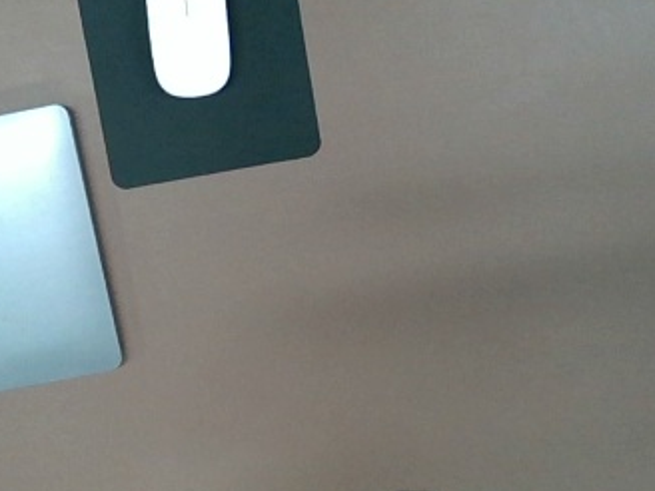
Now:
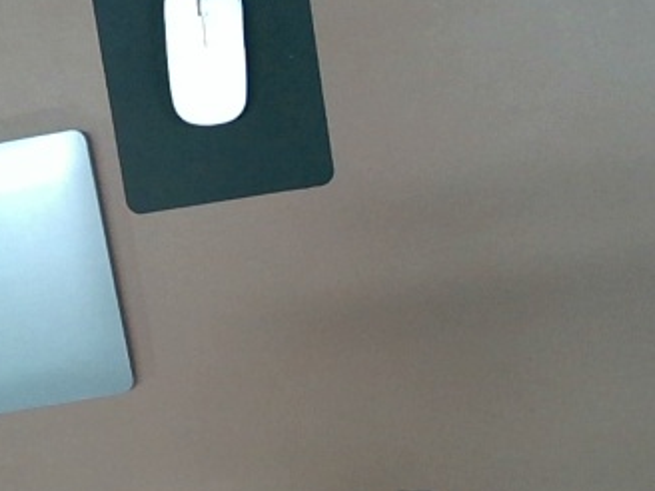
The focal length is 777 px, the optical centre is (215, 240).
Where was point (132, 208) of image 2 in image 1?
[117, 183]
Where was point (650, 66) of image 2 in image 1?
[640, 30]
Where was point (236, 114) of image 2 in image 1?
[220, 86]
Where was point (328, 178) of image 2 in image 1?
[315, 150]
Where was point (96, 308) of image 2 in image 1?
[83, 285]
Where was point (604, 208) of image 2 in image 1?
[595, 175]
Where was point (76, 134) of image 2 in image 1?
[59, 109]
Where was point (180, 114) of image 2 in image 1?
[163, 87]
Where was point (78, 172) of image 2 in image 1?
[62, 147]
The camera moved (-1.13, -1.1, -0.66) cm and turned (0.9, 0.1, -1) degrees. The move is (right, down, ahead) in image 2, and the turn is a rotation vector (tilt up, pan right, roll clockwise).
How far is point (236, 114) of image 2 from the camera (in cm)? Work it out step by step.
In image 1: (220, 86)
Lens distortion: small
Without the rotation = (220, 86) rotated by (-0.9, -0.1, 1) degrees = (221, 99)
Shift in x = 221 - 236 = -15 px
Pixels from centre = 221 - 215 = 6 px
Depth = (focal length * move right - pixels from centre * move ahead) / shift = (777 * (-1.13) - 6 * (-0.66)) / (-15) = (-878.01 - (-3.96)) / (-15) = -874.05 / (-15) = 58.3 cm
